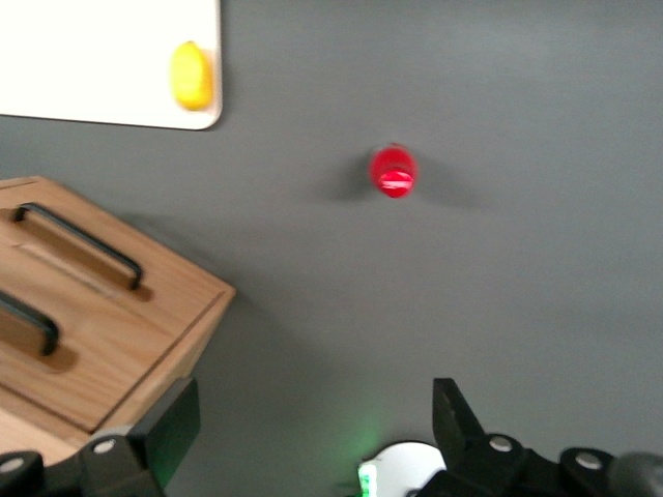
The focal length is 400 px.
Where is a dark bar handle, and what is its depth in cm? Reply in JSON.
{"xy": [12, 304], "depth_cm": 35.0}
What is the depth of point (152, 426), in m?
0.11
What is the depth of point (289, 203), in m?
0.58
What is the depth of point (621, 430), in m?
0.67
